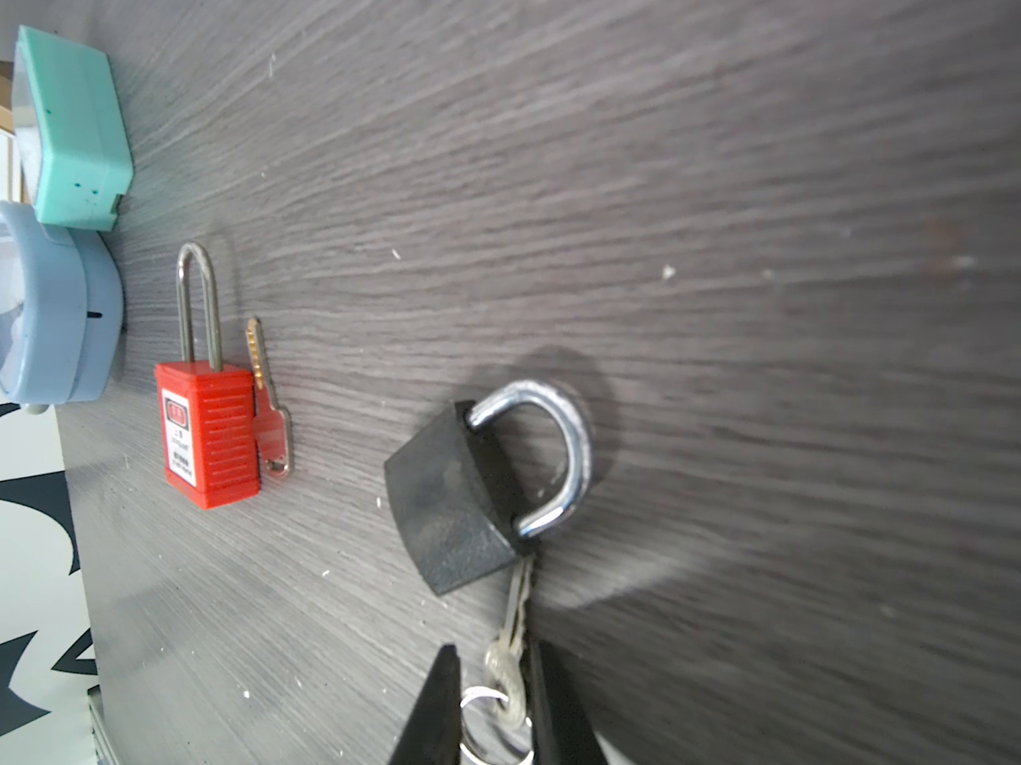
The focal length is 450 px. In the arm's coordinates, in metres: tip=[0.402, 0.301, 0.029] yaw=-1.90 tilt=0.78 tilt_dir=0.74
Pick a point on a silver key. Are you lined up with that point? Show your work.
Silver key: at (514, 630)
Where the gripper would land if lowered straight down: (506, 655)
Gap right in the image: about 0.001 m
Gap up in the image: about 0.004 m
Image right, in the arm's axes = (cos(yaw), sin(yaw)) = (cos(-1.90), sin(-1.90)) = (-0.323, -0.946)
Image up, in the arm's axes = (-sin(yaw), cos(yaw)) = (0.946, -0.323)
Move = gap right * image right + gap up * image up = 0.001 * (-0.323, -0.946) + 0.004 * (0.946, -0.323) = (0.003, -0.002) m
Goal = tip + move = (0.402, 0.301) + (0.003, -0.002) = (0.405, 0.299) m
Length of the move = sqrt(0.003^2 + (-0.002)^2) = 0.004 m
Lined up (within 0.02 m)? 0.004 < 0.02, so yes
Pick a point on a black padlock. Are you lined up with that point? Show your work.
Black padlock: at (453, 496)
Where the gripper would land if lowered straight down: (506, 655)
Gap right in the image: about -0.006 m
Gap up in the image: about 0.034 m
Image right, in the arm's axes = (cos(yaw), sin(yaw)) = (cos(-1.90), sin(-1.90)) = (-0.323, -0.946)
Image up, in the arm's axes = (-sin(yaw), cos(yaw)) = (0.946, -0.323)
Move = gap right * image right + gap up * image up = -0.006 * (-0.323, -0.946) + 0.034 * (0.946, -0.323) = (0.034, -0.005) m
Goal = tip + move = (0.402, 0.301) + (0.034, -0.005) = (0.436, 0.296) m
Length of the move = sqrt(0.034^2 + (-0.005)^2) = 0.034 m
Lined up (within 0.02 m)? 0.034 >= 0.02, so no
